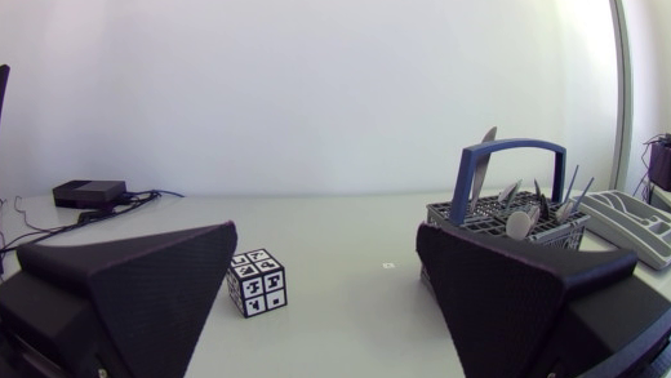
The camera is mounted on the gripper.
Taking the point at (x=254, y=296) as the reference, the point at (x=241, y=218) is farther away by 12.4 in.
Of the point at (x=574, y=92) and the point at (x=112, y=0), the more remote from the camera is the point at (x=574, y=92).
Of the two, the point at (x=498, y=96) and the point at (x=89, y=228), the farther is the point at (x=498, y=96).
Along the camera's viewing axis, the point at (x=218, y=150) is 30.0 in out.
The straight-line distance between the point at (x=218, y=150) and the point at (x=498, y=96) is 34.5 in.
